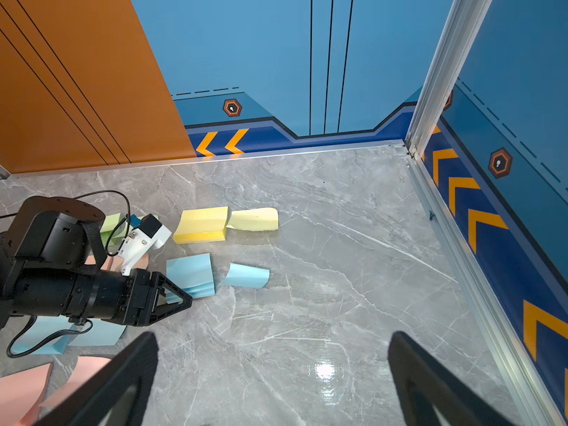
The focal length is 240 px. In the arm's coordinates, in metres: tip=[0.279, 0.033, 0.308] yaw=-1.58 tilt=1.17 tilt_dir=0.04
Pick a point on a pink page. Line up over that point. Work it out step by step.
Pink page: pixel (89, 364)
Where the gripper would land: (299, 400)
Offset right in the picture ≈ -0.325 m
Offset up in the picture ≈ 0.039 m
Picture right, in the arm's axes = (cos(yaw), sin(yaw)) = (cos(-1.58), sin(-1.58)) = (-0.009, -1.000)
Picture up, in the arm's axes = (-sin(yaw), cos(yaw)) = (1.000, -0.009)
Move = offset right * picture right + offset up * picture up = -0.325 * (-0.009, -1.000) + 0.039 * (1.000, -0.009) = (0.042, 0.325) m
Goal = tip + move = (0.279, 0.033) + (0.042, 0.325) = (0.321, 0.358) m
Distance to move = sqrt(0.042^2 + 0.325^2) = 0.328 m
Lined up before moving (within 0.02 m)? 0.328 >= 0.02, so no
